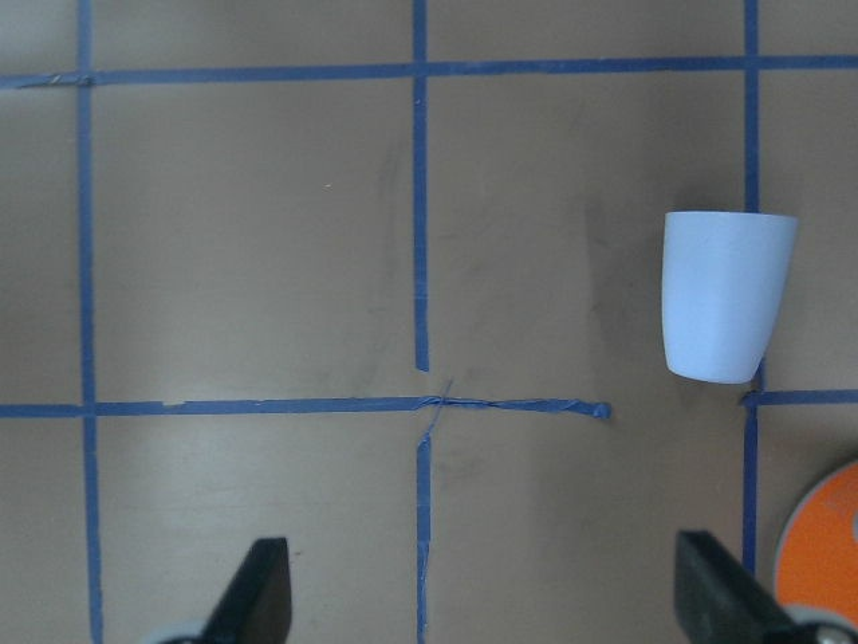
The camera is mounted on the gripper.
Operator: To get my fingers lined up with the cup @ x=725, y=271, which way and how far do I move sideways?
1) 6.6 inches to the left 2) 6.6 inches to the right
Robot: 2
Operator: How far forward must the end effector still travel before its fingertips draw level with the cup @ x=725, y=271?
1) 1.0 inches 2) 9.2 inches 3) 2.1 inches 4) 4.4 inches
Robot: 2
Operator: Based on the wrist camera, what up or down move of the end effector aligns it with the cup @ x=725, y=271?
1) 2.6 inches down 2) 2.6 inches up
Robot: 2
